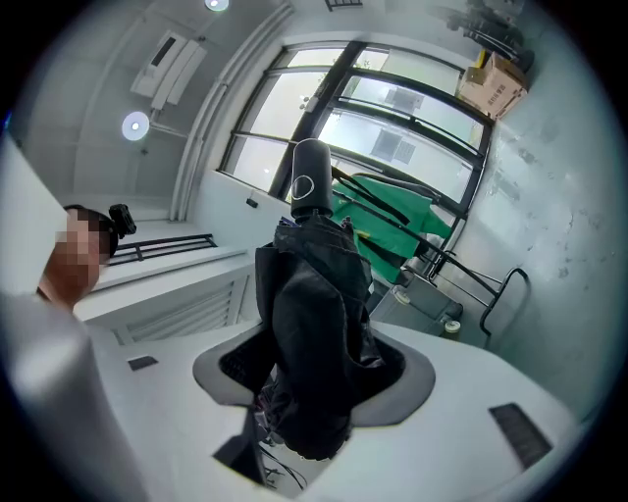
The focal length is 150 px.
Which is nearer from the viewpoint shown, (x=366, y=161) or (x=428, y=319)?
(x=428, y=319)

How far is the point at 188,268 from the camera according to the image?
149.5cm

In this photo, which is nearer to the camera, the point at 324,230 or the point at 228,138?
the point at 324,230

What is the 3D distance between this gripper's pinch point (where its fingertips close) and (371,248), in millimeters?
845

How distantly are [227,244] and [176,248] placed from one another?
3.006 ft

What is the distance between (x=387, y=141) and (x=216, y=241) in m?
3.46

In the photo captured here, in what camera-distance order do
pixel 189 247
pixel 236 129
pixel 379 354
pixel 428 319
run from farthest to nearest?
pixel 236 129
pixel 189 247
pixel 428 319
pixel 379 354

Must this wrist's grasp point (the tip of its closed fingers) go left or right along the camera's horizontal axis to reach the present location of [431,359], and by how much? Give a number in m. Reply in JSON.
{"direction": "right", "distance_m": 0.060}

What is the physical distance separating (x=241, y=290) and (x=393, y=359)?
2.93 meters

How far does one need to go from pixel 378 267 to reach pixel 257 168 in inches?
110.23

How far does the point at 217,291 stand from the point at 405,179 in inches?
128.64

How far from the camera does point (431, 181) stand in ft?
5.09

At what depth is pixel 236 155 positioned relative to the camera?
8.995 ft

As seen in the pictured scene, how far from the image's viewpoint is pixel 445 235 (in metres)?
0.78

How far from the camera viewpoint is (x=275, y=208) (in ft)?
6.83

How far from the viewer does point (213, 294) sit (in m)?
2.09

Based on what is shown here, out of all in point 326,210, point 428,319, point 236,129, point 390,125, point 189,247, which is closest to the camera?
point 326,210

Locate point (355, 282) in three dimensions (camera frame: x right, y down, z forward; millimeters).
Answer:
(27, 23, 91)

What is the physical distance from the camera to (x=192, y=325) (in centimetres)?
183.1

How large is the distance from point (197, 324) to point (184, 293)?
1102 mm

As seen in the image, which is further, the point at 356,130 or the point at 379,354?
the point at 356,130

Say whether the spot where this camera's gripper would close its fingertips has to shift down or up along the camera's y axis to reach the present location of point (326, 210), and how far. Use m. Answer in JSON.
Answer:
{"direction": "up", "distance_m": 0.081}

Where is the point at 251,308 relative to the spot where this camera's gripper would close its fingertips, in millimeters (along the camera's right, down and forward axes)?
(-1192, 1139, 2504)

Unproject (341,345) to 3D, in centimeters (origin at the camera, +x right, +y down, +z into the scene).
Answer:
(1.6, 5.6, 7.3)

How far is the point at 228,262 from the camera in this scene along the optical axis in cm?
202.1

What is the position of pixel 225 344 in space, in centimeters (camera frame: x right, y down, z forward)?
(-4.6, 5.1, 6.2)

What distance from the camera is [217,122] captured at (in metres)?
2.22
